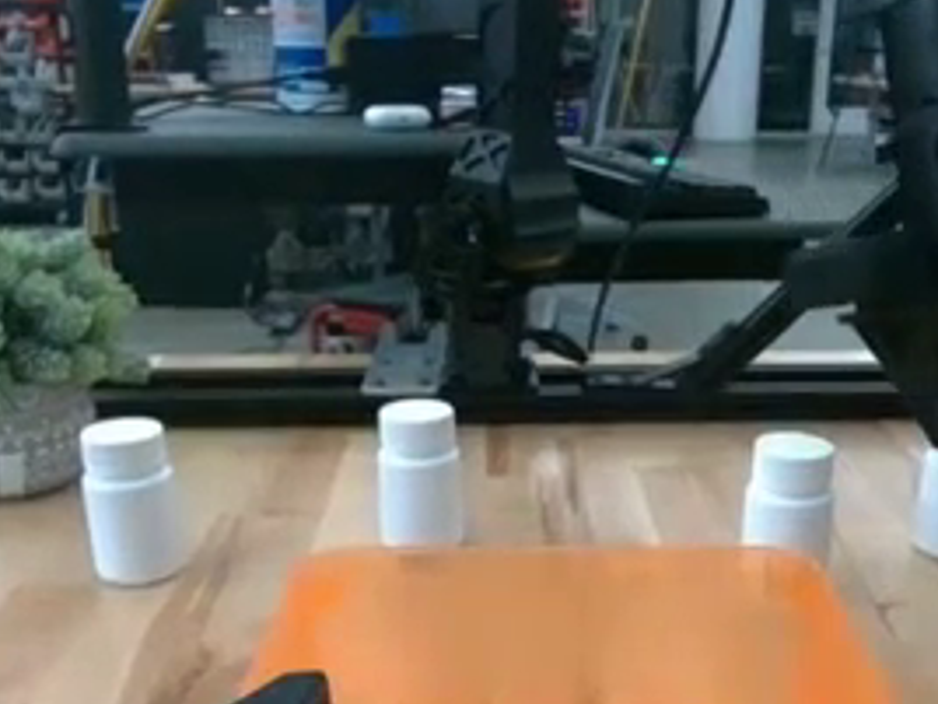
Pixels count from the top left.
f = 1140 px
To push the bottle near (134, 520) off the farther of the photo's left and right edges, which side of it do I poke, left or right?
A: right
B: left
B: left
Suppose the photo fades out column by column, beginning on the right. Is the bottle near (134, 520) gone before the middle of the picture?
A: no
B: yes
A: no
